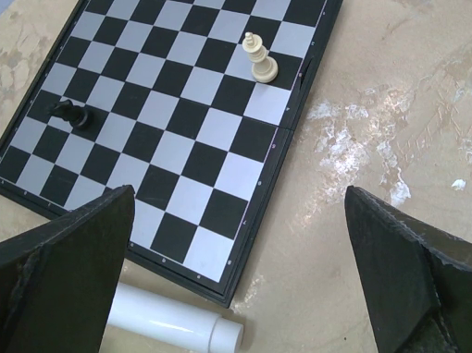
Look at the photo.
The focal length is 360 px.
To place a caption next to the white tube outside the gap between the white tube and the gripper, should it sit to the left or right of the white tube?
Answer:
left
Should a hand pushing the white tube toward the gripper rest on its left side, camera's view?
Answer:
yes
